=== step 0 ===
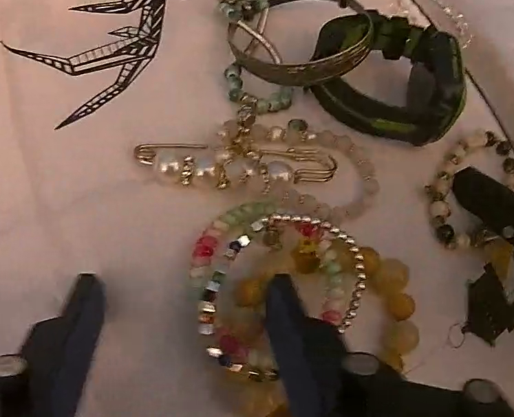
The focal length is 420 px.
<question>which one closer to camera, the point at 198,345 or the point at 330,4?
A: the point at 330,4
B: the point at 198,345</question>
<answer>B</answer>
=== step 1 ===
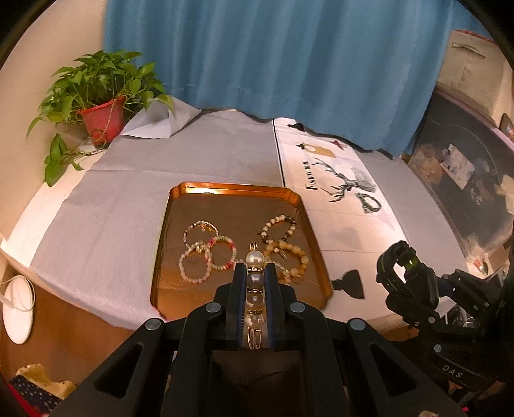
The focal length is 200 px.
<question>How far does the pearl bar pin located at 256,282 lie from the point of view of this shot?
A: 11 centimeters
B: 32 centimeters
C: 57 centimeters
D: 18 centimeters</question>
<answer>A</answer>
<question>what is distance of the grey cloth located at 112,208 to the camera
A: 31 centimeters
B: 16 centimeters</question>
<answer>A</answer>
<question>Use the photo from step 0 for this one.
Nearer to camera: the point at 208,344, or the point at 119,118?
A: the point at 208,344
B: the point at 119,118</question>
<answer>A</answer>
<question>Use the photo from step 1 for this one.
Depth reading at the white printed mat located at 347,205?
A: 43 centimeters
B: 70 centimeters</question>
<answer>A</answer>
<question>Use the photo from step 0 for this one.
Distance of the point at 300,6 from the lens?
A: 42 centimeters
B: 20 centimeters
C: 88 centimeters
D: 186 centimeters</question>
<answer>B</answer>
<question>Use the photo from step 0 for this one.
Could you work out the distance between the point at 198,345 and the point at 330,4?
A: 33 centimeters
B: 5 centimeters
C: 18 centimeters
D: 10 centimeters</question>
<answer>C</answer>
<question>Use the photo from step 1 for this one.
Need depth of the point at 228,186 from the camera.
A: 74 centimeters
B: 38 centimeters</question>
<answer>B</answer>
